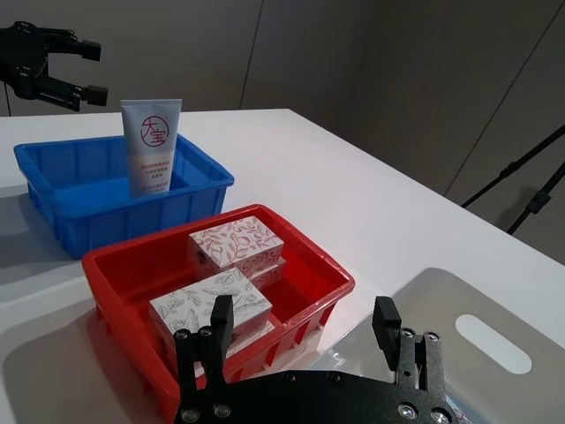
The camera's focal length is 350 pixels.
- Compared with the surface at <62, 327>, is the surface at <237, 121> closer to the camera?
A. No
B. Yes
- A
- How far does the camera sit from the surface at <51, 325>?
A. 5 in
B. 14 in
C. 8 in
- B
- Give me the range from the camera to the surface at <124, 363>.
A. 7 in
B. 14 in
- B
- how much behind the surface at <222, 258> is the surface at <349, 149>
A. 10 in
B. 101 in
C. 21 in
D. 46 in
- C
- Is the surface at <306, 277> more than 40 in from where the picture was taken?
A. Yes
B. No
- B
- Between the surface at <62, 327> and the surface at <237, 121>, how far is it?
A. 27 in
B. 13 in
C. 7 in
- A
